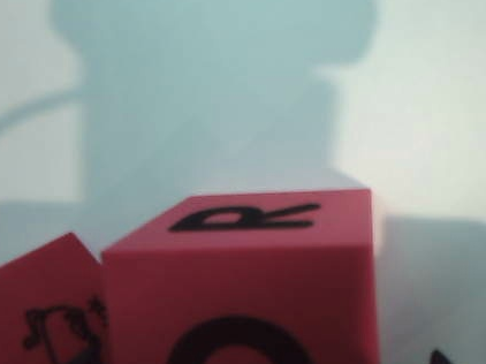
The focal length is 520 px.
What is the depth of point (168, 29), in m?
0.142
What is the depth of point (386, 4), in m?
0.134
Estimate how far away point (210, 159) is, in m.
0.146
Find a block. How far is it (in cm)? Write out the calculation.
Location: (240, 296)
Endpoints: (112, 322), (375, 311)
Size in the image = √((375 − 112)² + (322 − 311)²) = 263 px
Physical size ≈ 4.8 cm
Distance from the camera = focal length × physical size ÷ size in the image = 520 × 4.8 ÷ 263 = 9.5 cm
